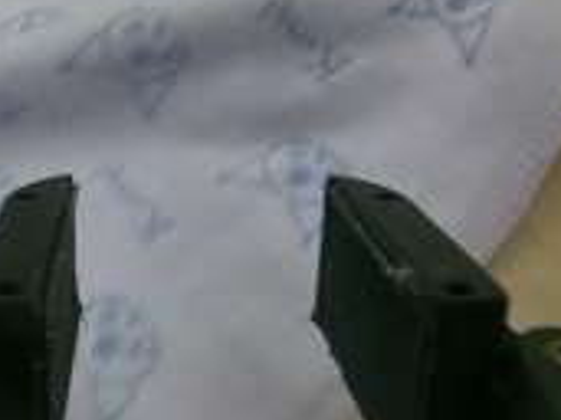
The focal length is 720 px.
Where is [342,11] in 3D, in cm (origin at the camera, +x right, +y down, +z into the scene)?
(1.5, -5.0, 18.4)

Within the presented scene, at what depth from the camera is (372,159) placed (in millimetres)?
173

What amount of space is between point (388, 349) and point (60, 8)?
0.508ft

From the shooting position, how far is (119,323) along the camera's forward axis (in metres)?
0.153

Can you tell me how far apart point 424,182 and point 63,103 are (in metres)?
0.093

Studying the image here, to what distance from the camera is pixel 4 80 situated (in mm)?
183

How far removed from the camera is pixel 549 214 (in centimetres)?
17.4

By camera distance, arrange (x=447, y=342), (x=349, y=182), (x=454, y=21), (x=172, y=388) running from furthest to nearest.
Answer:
(x=454, y=21) → (x=172, y=388) → (x=349, y=182) → (x=447, y=342)

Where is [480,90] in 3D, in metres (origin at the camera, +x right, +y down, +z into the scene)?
(0.045, -0.028, 0.176)

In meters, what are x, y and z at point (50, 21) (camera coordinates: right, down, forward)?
(-0.064, -0.053, 0.192)

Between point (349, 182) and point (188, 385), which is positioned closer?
point (349, 182)

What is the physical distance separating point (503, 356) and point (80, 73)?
14.1 centimetres

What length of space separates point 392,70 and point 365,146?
0.84 inches

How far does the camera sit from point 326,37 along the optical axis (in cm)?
18.4

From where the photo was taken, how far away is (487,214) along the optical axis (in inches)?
6.40

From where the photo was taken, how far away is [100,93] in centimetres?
18.4

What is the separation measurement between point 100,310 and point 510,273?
89 millimetres

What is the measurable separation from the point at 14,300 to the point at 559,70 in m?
0.143

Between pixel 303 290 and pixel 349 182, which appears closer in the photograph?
pixel 349 182

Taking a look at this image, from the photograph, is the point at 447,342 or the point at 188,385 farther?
the point at 188,385

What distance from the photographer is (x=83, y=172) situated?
0.577 ft

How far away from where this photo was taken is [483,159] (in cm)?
16.9

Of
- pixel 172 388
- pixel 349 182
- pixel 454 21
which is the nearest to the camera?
pixel 349 182
